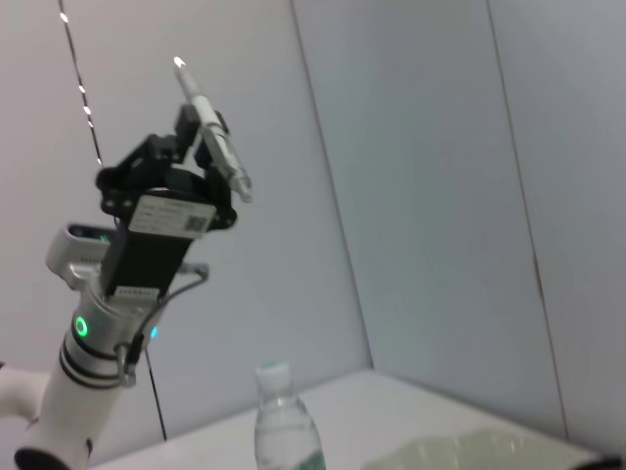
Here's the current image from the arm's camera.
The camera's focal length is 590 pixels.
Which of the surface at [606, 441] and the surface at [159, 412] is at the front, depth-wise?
surface at [606, 441]
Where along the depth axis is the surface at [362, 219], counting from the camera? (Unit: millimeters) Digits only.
962
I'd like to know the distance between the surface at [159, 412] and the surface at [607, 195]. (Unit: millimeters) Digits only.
697
